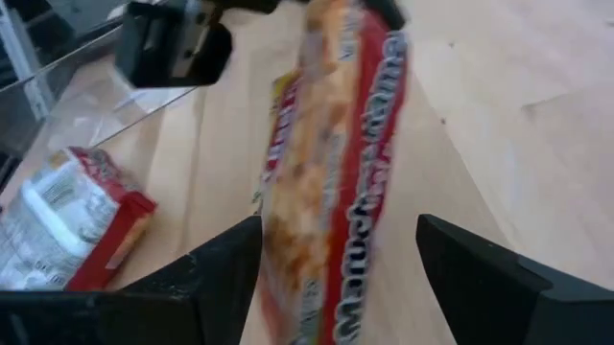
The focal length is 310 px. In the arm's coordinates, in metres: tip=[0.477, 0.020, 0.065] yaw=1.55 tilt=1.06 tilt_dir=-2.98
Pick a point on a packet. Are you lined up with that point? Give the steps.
Packet: at (75, 217)
Spot straight below the gripper: (338, 226)
Error right in the picture ~ -0.179 m
Error up in the picture ~ 0.049 m
Picture right, in the arm's axes = (cos(yaw), sin(yaw)) = (cos(1.55), sin(1.55)) = (0.021, 1.000)
Picture up, in the arm's axes = (-sin(yaw), cos(yaw)) = (-1.000, 0.021)
Move = error right * picture right + error up * picture up = -0.179 * (0.021, 1.000) + 0.049 * (-1.000, 0.021) = (-0.053, -0.178) m
Target = tip + move = (0.477, 0.020) + (-0.053, -0.178) = (0.424, -0.158) m
Distance to move = sqrt((-0.053)**2 + (-0.178)**2) = 0.186 m
Lined up (within 0.02 m)? 0.186 >= 0.02, so no
